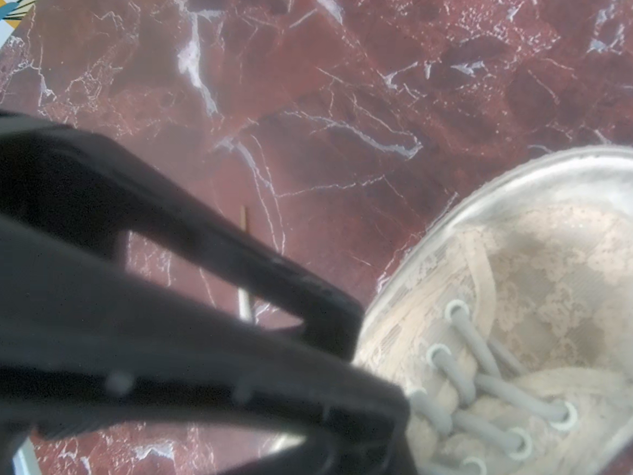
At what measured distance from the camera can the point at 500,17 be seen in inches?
7.09

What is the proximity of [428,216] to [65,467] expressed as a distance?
0.902 feet

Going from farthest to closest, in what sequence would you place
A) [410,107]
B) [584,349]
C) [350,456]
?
[410,107] > [584,349] > [350,456]

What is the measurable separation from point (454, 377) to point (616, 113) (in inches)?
5.41

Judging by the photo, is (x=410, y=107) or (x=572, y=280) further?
(x=410, y=107)

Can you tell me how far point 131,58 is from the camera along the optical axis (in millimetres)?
314

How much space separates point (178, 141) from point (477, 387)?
0.243 meters

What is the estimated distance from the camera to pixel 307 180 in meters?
0.219

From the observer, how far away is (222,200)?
0.246m

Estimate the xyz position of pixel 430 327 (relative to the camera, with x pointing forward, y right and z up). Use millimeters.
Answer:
(128, 41, -30)

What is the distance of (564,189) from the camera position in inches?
4.40

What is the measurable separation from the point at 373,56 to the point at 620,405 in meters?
0.194

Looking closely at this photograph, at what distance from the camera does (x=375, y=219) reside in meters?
0.196

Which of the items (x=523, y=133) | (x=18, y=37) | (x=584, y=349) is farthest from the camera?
(x=18, y=37)

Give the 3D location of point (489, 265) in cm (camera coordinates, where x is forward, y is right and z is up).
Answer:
(12.2, 6.1, -0.9)

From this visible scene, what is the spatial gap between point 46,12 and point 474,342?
0.474 metres

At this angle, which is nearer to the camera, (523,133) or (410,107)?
(523,133)

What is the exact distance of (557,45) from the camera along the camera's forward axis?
16.4cm

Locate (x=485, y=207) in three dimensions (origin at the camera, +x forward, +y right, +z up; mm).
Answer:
(127, 62, 10)

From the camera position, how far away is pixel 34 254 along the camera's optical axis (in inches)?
1.88

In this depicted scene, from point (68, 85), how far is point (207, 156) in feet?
0.591

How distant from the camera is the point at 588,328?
11.3 centimetres
